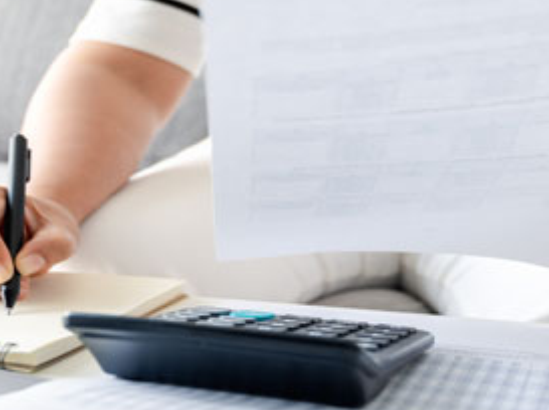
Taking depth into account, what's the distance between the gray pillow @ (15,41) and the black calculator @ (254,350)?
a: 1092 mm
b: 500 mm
a: 1092 mm
